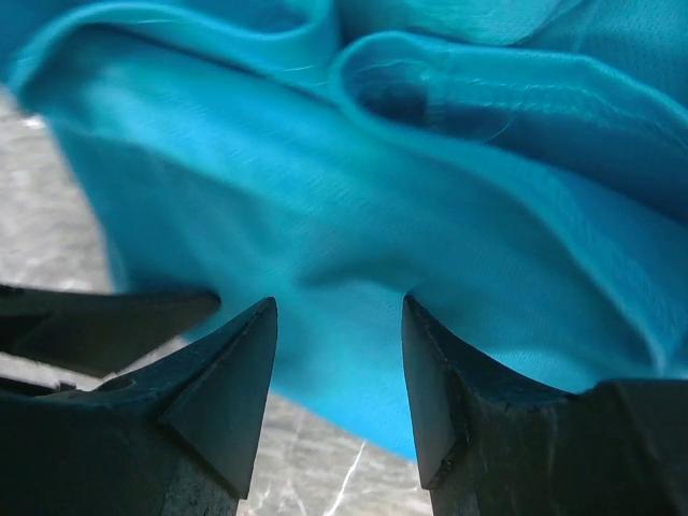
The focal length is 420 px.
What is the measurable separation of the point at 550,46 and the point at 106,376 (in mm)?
226

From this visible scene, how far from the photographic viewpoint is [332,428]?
246 mm

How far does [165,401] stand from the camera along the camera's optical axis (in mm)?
65

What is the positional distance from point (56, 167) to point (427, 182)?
199 mm

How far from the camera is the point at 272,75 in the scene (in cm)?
11.3

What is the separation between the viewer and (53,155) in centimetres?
21.0

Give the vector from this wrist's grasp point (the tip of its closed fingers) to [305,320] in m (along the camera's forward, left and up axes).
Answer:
(0.029, 0.014, -0.009)

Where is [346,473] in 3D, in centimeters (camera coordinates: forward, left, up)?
(27.0, 0.4, -14.0)

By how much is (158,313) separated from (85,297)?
3.0cm

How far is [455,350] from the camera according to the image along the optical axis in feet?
0.31

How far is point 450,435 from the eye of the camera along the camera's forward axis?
72 millimetres

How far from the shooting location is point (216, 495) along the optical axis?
0.284 feet

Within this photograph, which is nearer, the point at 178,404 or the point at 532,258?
the point at 178,404

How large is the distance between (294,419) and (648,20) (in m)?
0.25

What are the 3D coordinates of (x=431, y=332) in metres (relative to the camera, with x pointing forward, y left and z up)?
(0.106, -0.020, -0.019)

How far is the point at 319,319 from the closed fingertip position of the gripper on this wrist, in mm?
27

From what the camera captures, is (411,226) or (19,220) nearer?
(411,226)

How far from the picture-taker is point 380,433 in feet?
0.64

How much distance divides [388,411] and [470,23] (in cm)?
15.1

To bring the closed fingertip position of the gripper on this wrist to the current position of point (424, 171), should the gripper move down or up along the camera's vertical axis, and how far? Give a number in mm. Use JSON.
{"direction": "up", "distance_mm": 41}

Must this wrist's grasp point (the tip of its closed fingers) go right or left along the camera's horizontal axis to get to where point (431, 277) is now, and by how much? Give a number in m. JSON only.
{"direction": "right", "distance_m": 0.031}

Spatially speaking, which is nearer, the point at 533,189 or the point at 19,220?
the point at 533,189

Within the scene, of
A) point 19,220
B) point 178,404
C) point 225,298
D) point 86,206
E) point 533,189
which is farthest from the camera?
point 19,220

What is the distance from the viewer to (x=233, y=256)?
0.587ft

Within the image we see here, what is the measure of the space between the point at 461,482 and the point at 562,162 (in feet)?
0.26

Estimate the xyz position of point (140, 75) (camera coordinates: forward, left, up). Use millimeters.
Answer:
(121, 61, 52)

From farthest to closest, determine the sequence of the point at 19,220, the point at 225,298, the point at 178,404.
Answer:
the point at 19,220, the point at 225,298, the point at 178,404
